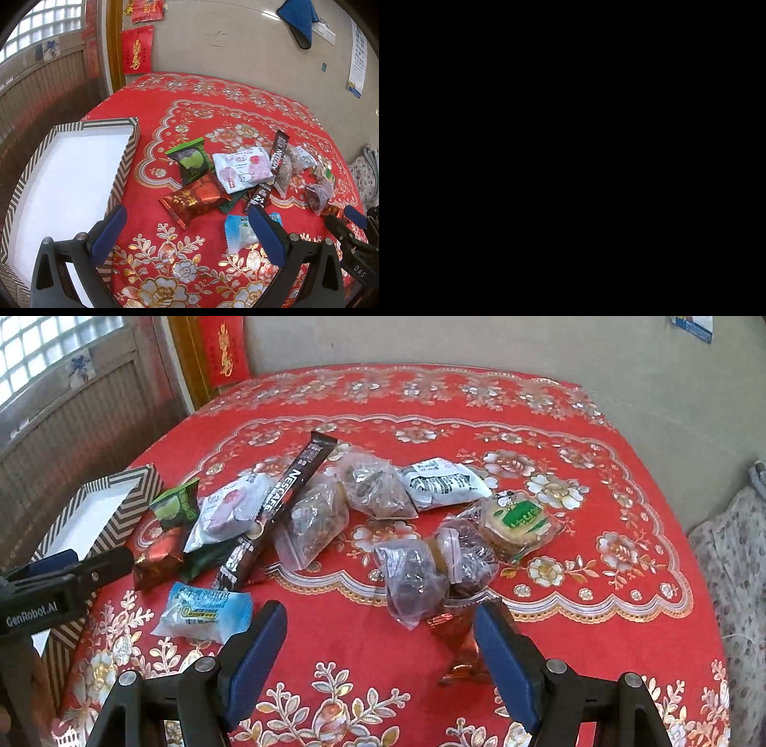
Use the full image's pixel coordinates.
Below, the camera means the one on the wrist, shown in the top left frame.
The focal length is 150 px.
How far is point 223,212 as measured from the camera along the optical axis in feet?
0.571

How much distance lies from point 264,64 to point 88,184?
2.466 ft

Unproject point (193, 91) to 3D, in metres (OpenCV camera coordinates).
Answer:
(0.019, -0.226, 0.422)

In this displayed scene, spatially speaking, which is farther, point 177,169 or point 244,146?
point 244,146

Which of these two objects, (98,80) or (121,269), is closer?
(121,269)

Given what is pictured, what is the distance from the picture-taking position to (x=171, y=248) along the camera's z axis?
142 millimetres

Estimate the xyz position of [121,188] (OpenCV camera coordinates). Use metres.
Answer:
(-0.083, 0.032, 0.168)

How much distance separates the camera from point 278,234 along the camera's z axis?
0.064 m

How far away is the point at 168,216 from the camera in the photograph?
6.60 inches

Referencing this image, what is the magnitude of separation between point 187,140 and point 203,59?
0.508m

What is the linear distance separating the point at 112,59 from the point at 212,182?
2.416 ft

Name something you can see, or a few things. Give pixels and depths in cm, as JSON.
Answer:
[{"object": "empty striped box", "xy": [123, 164], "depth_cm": 17.5}]

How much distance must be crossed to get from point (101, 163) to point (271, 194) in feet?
0.911

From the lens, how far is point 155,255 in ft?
0.439

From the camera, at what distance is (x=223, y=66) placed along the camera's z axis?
1.756 feet

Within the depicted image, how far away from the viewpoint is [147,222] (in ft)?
0.524

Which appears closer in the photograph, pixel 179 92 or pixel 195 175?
pixel 195 175

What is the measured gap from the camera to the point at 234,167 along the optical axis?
18.2 cm
